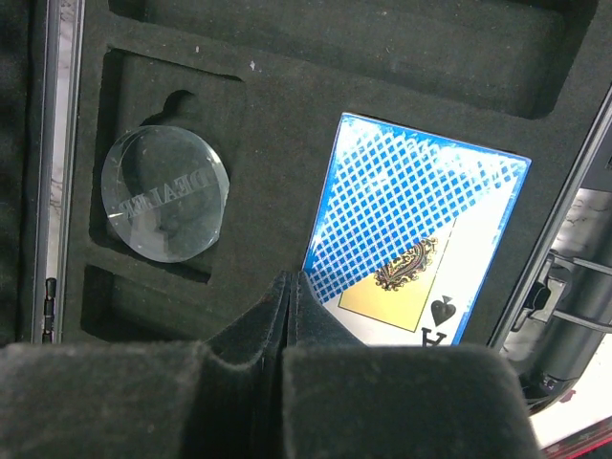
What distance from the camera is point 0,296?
0.20 meters

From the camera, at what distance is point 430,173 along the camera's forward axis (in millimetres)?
127

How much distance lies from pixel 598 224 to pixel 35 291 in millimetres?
277

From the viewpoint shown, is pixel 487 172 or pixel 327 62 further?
pixel 327 62

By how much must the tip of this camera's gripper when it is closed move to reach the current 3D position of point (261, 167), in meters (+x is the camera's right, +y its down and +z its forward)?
(-0.013, -0.046, 0.003)

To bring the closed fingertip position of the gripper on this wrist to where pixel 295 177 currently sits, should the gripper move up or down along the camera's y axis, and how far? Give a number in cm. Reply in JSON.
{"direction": "up", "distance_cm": 4.1}

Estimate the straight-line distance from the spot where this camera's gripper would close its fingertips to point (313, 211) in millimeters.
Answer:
29

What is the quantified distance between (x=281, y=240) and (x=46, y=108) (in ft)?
0.41

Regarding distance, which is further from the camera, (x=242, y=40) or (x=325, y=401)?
(x=242, y=40)

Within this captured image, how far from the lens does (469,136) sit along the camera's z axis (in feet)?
0.42

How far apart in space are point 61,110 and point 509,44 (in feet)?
0.62

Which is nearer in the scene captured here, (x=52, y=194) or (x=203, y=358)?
(x=203, y=358)

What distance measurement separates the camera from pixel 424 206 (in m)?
0.13

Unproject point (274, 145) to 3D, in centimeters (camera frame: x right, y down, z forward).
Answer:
(-1.3, -3.4, 14.8)

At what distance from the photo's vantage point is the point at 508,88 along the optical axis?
5.61 inches

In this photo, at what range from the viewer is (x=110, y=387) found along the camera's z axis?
31 millimetres

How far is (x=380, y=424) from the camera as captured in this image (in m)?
0.03

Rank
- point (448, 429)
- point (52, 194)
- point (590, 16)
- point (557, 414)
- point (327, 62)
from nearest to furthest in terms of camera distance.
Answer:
1. point (448, 429)
2. point (590, 16)
3. point (327, 62)
4. point (52, 194)
5. point (557, 414)

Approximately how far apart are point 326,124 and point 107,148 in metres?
0.11

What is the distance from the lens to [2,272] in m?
0.20

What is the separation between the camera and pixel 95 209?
0.18m

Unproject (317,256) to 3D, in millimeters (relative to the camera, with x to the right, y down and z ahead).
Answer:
(3, 9, 143)

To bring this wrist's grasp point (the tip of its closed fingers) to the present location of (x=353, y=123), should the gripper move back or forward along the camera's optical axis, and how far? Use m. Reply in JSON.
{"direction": "back", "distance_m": 0.020}

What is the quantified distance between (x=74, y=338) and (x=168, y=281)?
77 mm

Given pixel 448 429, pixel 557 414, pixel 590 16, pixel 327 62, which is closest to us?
pixel 448 429

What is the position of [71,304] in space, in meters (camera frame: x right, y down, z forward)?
(-0.127, 0.039, 0.198)

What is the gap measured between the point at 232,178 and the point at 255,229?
2.3 centimetres
